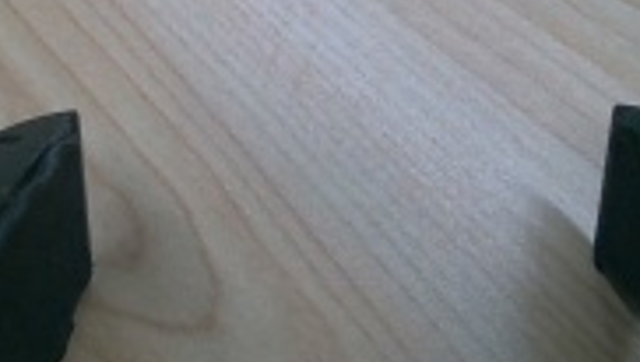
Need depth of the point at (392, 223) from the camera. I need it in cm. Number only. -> 10.9
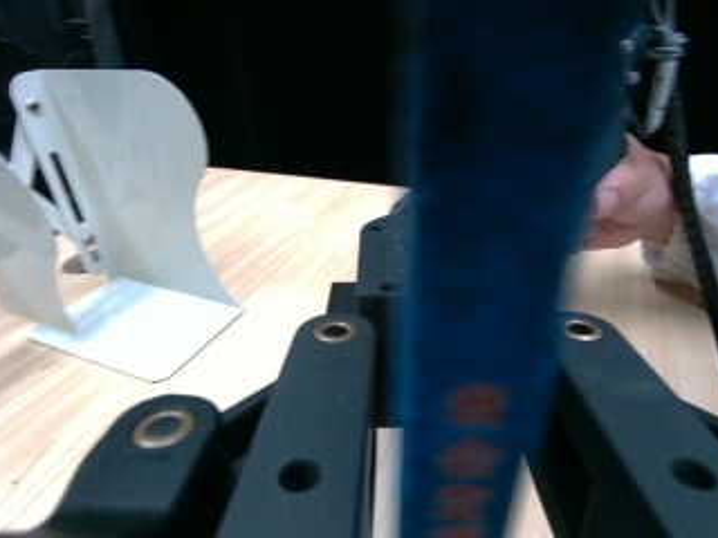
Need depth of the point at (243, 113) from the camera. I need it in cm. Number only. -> 130.0
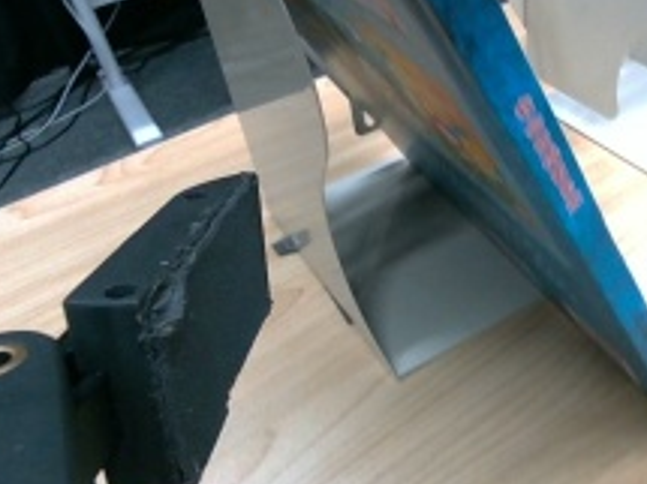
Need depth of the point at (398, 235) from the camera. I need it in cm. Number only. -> 33.6
